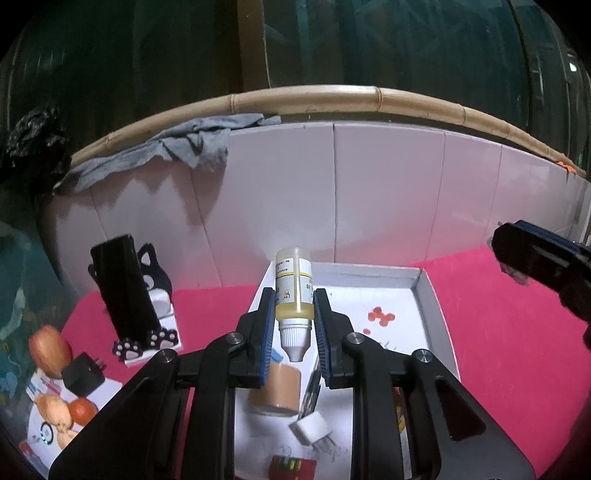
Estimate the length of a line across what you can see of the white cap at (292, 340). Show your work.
Real size ≈ 1.4 cm
Edge pixels: (280, 340), (310, 340)
Apparent size = 310 - 280 = 30 px
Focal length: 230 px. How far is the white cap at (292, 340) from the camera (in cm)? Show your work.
Depth = focal length × real size / apparent size = 230 × 1.4 / 30 = 10.7 cm
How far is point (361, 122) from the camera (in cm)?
28.0
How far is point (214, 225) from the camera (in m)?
0.32
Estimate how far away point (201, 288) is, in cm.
37.0
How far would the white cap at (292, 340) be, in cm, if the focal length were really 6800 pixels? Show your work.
Depth = focal length × real size / apparent size = 6800 × 1.4 / 30 = 317.3 cm
